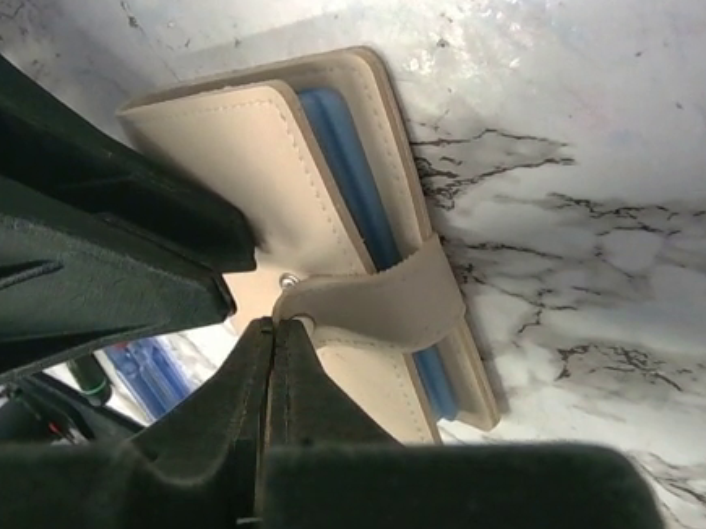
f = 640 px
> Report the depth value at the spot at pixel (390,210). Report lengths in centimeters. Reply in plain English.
The camera is separated from the spot at pixel (390,210) by 13.8 centimeters.
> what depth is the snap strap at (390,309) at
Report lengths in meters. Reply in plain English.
In camera coordinates, the snap strap at (390,309) has a depth of 0.138 meters.
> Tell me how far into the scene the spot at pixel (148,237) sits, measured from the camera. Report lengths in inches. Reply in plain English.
The spot at pixel (148,237) sits 5.6 inches from the camera.
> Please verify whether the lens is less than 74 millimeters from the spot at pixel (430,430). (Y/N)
N.
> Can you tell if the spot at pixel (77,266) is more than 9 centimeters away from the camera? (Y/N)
Y.
